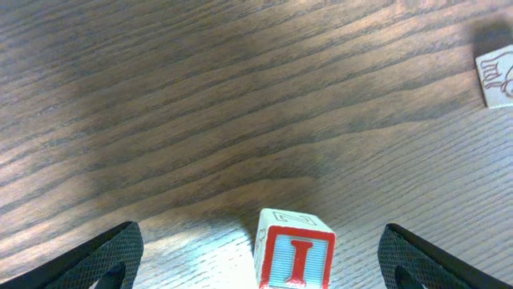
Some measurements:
Is the block located at (494, 63) located at the right of the gripper, in this picture? Answer in JSON.
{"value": true}
How far is the block located at (494, 63) beyond where the jaws currently end, along the gripper axis, in m? Answer in JSON.
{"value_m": 0.075}
how far is the block located at (494, 63) off the gripper line vertically in the hand cam
Answer in m. Answer in JSON. Positive means down.
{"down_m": -0.050}
